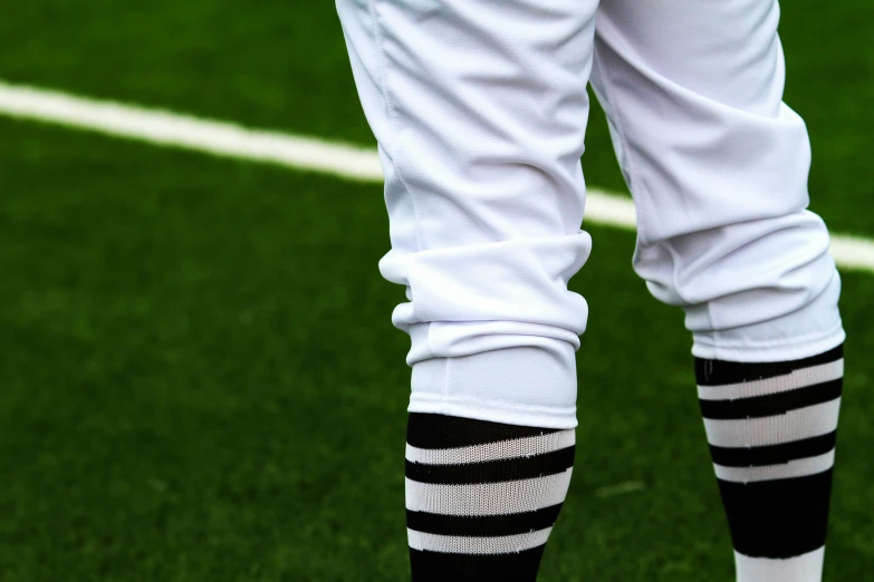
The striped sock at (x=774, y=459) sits 5.0 feet from the camera.
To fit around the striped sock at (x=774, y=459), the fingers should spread 0.3 feet.
